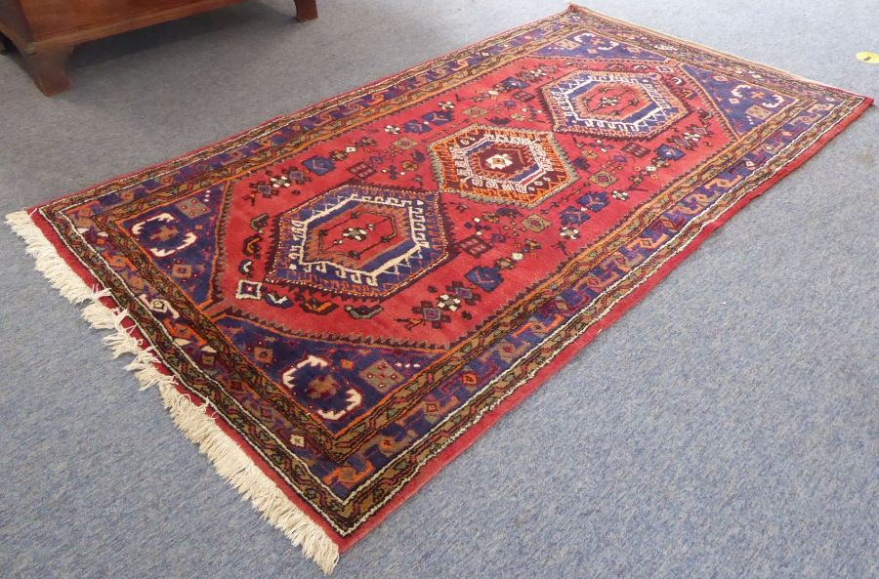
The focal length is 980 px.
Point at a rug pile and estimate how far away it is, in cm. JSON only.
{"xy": [418, 253], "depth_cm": 220.8}
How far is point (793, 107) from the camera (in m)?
2.80
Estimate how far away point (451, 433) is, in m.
1.85
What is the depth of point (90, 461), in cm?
178.9
